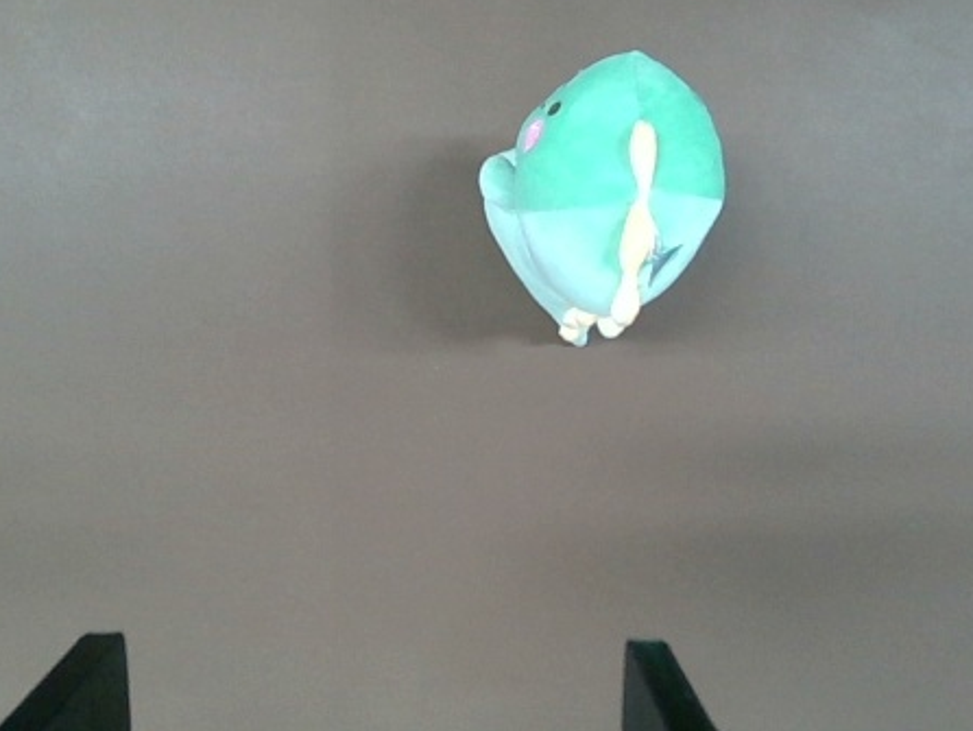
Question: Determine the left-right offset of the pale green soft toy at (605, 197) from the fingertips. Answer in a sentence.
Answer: To line the gripper up with the pale green soft toy at (605, 197), it needs to move 9 centimetres to the right.

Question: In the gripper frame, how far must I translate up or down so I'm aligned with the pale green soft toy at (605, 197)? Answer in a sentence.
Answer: Seen from the wrist camera, the pale green soft toy at (605, 197) sits off the gripper axis vertically, at 10 centimetres up.

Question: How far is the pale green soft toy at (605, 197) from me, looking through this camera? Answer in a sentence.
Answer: The distance between the lens and the pale green soft toy at (605, 197) is 39 centimetres.

